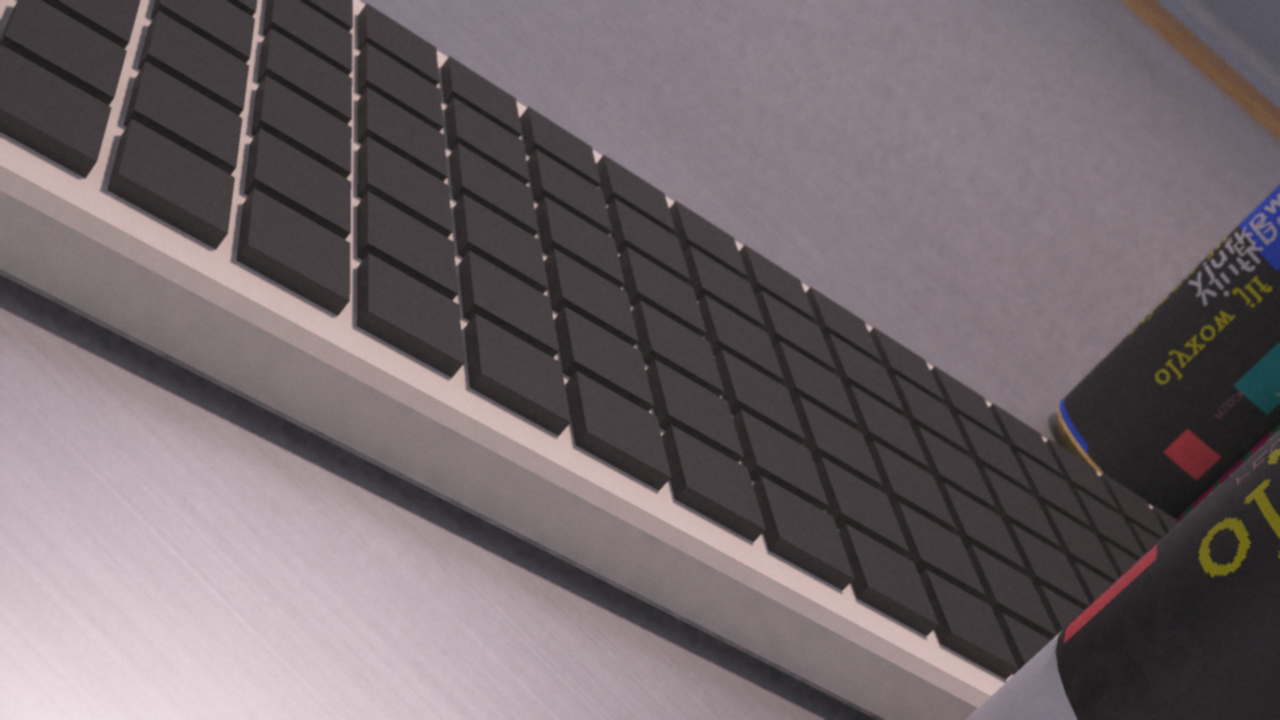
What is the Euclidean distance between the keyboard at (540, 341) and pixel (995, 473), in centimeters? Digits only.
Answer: 13.9
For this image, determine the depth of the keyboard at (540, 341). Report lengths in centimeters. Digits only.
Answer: 27.2
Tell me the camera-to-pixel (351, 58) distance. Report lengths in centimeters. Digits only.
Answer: 30.8
